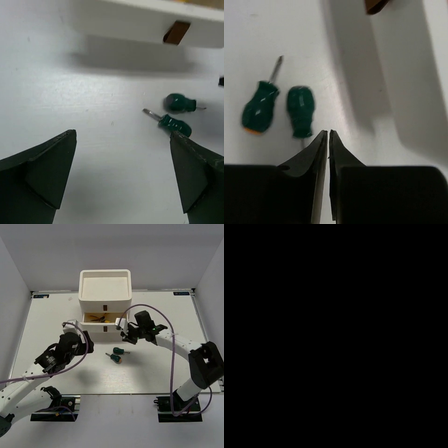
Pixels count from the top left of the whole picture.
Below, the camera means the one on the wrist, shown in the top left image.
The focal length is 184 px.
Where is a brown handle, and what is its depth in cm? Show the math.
Position in the image: (176, 32)
Edge pixels: (168, 44), (183, 21)
Size in the image = √((183 − 168)² + (44 − 21)²) = 27 px
Physical size ≈ 3.2 cm
Distance = focal length × physical size / size in the image = 184 × 3.2 / 27 = 21.8 cm
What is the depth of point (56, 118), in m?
0.29
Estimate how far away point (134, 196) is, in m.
0.32
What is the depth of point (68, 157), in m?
0.13
